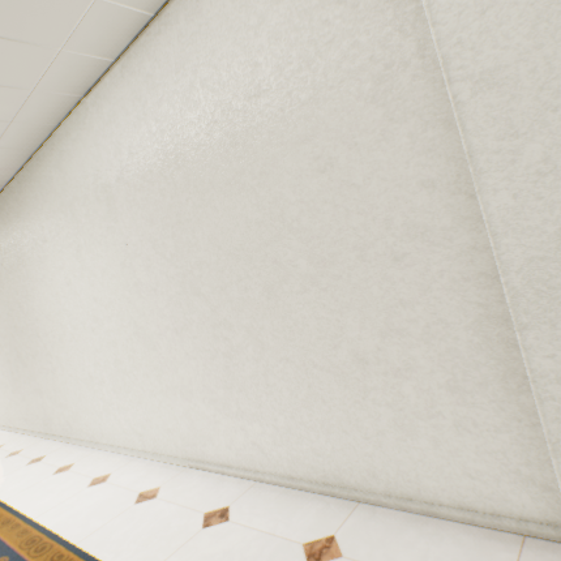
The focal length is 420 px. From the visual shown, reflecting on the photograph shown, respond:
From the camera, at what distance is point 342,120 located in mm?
1924

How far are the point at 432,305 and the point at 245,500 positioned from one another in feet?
5.43

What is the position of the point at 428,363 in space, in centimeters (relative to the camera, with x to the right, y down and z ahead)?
(64, 36, 192)

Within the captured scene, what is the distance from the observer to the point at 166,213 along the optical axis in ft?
9.18

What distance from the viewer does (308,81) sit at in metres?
1.98

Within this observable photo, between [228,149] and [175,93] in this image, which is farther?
[175,93]

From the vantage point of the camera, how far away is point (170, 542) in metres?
2.30

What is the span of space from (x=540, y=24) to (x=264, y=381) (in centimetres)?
206

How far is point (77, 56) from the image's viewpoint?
261 centimetres

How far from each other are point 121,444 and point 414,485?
285 centimetres

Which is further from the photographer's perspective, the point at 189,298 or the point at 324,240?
the point at 189,298

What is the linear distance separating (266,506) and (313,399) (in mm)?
704

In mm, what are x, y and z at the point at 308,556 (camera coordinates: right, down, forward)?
(119, 1270, 1958)

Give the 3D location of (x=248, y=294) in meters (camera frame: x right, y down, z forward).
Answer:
(-0.20, 0.08, 2.49)

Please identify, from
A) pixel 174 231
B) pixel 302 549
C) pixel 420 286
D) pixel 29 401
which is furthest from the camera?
pixel 29 401

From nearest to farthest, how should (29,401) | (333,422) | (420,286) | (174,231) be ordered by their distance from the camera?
(420,286)
(333,422)
(174,231)
(29,401)

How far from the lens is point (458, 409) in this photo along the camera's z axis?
6.18ft

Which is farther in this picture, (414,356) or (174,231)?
(174,231)

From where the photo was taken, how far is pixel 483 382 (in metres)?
1.80

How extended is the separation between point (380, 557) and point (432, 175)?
1628 millimetres

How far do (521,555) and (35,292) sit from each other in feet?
15.3

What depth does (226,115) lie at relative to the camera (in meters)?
2.31

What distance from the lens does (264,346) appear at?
98.3 inches
